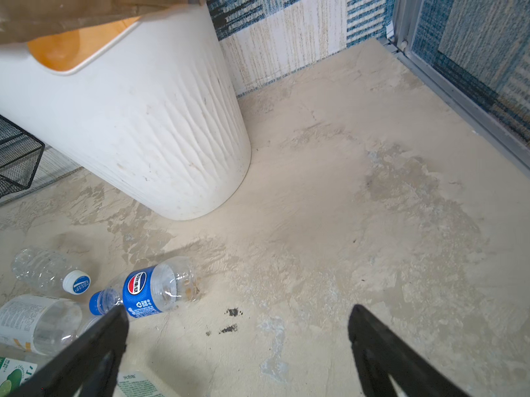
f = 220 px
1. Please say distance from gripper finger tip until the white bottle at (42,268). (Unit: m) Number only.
0.411
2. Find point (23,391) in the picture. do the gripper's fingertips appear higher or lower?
higher
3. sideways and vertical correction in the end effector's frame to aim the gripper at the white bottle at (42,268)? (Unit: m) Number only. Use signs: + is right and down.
(-0.315, 0.166)
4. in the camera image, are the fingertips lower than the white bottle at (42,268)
yes
